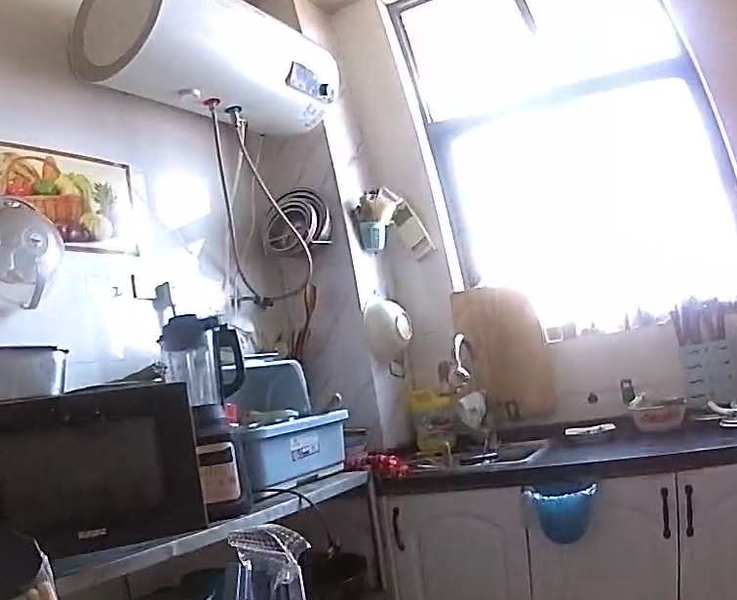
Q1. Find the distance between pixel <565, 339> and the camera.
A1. 2009mm.

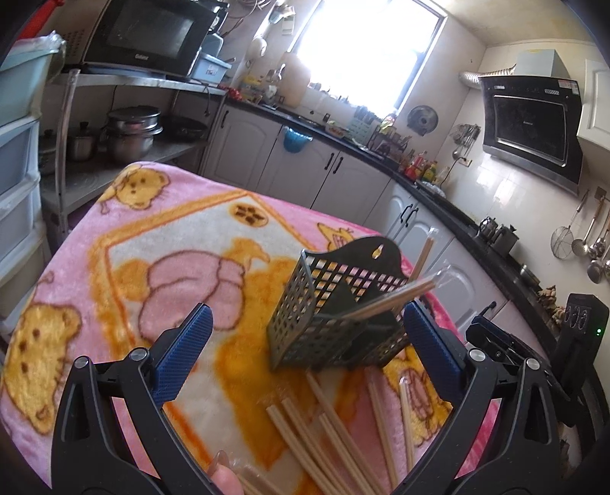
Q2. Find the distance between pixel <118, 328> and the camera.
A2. 180mm.

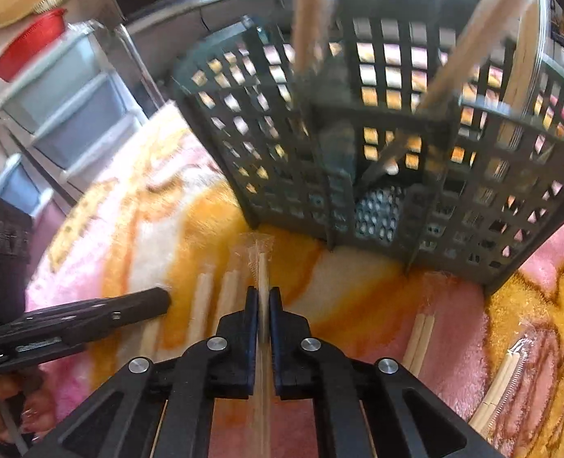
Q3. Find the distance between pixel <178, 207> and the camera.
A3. 212mm.

